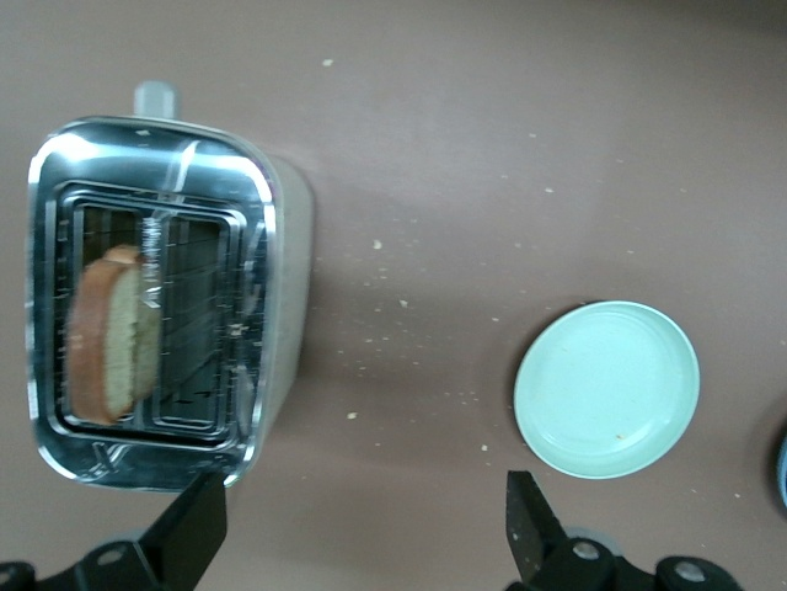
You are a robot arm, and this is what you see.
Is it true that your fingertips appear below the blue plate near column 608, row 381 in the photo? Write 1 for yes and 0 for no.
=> 1.
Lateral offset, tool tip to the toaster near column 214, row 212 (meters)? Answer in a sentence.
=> I need to move sideways to line up with the toaster near column 214, row 212, and the move is 0.102 m left.
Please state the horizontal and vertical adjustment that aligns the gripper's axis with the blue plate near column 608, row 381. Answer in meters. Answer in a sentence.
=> To center the blue plate near column 608, row 381 on the tool axis, the gripper moves 0.239 m right and 0.056 m down.
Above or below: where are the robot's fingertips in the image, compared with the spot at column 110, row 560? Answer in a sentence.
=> The robot's fingertips appear above the spot at column 110, row 560 in the image.
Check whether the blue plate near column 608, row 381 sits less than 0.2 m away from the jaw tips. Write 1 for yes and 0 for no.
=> 0
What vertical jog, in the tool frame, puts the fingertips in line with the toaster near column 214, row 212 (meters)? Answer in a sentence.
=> The up/down move of the end effector in its own frame that lines it up with the toaster near column 214, row 212 is 0.105 m up.
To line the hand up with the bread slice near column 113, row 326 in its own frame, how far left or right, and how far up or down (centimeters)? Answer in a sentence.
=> To line the gripper up with the bread slice near column 113, row 326 in its own frame, it should move 15.1 cm left and 3.8 cm up.
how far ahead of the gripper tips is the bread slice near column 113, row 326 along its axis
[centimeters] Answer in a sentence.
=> Counting only the direction the gripper points, the bread slice near column 113, row 326 is ahead of the jaw tips by 10.8 cm.
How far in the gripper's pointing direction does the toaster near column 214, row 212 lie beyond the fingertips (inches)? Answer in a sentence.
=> Along the tool axis, the toaster near column 214, row 212 sits beyond the tool tip by 5.4 in.
